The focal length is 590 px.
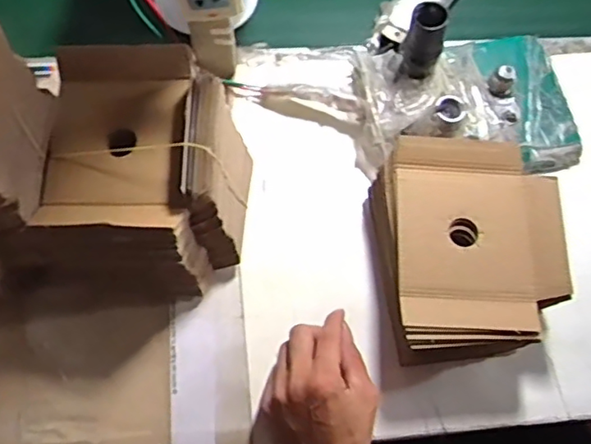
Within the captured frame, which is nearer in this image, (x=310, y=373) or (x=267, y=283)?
(x=310, y=373)

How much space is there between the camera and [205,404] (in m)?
0.53

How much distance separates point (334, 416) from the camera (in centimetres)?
47.1

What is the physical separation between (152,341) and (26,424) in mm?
124

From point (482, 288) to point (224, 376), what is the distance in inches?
9.48

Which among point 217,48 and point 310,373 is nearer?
point 310,373

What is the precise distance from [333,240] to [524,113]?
0.26m

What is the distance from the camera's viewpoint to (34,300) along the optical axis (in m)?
0.55

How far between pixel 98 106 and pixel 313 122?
9.24 inches

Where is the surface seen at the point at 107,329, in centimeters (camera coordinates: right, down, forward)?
(-17.4, 9.9, 54.9)

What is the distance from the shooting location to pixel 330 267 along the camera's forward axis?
581mm

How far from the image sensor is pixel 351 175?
0.63 metres

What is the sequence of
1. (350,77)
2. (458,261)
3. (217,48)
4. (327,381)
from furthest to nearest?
(350,77) > (217,48) > (458,261) > (327,381)

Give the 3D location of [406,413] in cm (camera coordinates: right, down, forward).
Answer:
(10.0, 17.2, 53.4)

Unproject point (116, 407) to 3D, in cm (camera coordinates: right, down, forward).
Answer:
(-15.7, 16.2, 51.9)

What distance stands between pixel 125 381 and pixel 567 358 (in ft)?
1.38

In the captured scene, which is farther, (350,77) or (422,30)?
(350,77)

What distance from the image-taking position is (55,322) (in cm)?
54.9

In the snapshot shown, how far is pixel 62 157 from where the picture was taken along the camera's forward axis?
0.48 m

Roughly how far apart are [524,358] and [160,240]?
1.156 feet

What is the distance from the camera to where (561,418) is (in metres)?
0.54

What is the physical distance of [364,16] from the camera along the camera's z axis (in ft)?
2.33

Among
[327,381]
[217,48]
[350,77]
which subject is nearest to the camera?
[327,381]
